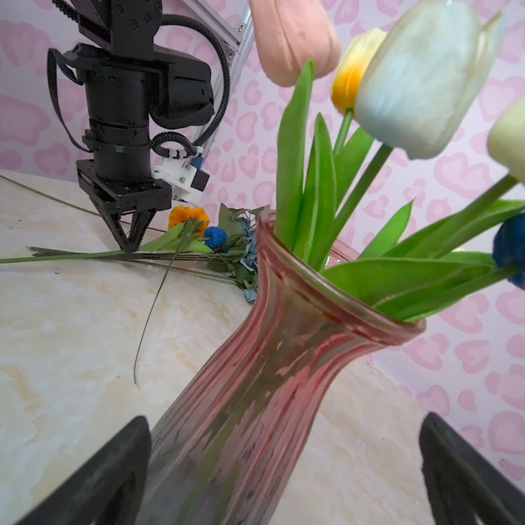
Input: If the green stem located at (319, 250) were turned to face the vase located at (229, 436), would it be facing to the right or left in the photo? Return JSON.
Output: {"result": "left"}
Input: Viewing this image upside down (turned, not mirrored), which side of the vase located at (229, 436) is the green stem located at (319, 250) on, left or right? Return JSON.
Output: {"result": "left"}
